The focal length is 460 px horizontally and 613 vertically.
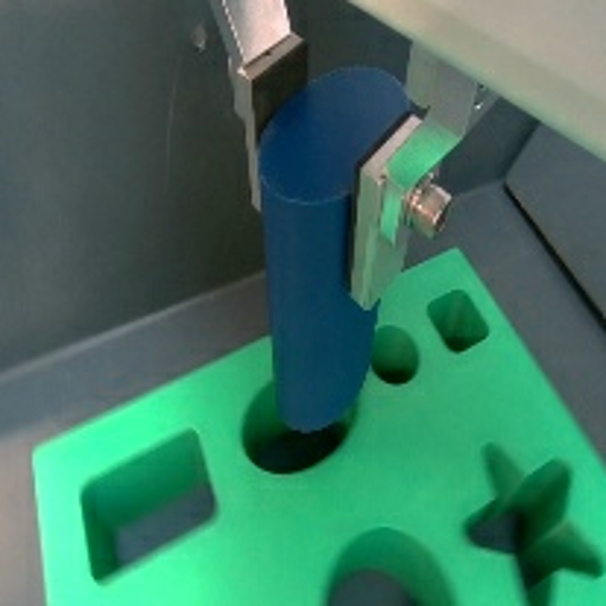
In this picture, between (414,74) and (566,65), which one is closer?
(566,65)

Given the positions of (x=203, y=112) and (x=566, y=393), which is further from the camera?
(x=566, y=393)

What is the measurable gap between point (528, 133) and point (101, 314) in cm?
32.1

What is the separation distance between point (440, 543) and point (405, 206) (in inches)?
4.83

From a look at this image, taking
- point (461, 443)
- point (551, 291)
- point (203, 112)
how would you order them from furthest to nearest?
point (551, 291), point (203, 112), point (461, 443)

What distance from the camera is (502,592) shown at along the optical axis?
17.6 centimetres

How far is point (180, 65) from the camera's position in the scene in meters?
0.24

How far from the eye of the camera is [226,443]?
202mm

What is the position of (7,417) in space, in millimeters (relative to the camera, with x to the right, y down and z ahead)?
(-170, 49, 257)

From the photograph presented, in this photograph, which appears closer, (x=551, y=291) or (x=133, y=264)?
(x=133, y=264)

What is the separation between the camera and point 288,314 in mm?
145

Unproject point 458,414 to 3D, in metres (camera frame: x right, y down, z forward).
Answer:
(0.072, 0.039, 0.212)

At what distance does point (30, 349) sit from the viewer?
270 millimetres

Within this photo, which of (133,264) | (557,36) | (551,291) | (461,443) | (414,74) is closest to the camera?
(557,36)

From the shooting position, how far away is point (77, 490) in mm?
189

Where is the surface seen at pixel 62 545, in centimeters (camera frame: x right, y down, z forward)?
(-9.6, 7.3, 17.9)

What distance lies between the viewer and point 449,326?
0.853 ft

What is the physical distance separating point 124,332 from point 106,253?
0.04 metres

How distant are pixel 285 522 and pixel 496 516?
117 mm

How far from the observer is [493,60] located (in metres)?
0.07

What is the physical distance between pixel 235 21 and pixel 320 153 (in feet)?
0.11

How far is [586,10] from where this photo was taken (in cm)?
6.2

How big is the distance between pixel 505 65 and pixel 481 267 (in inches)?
10.51
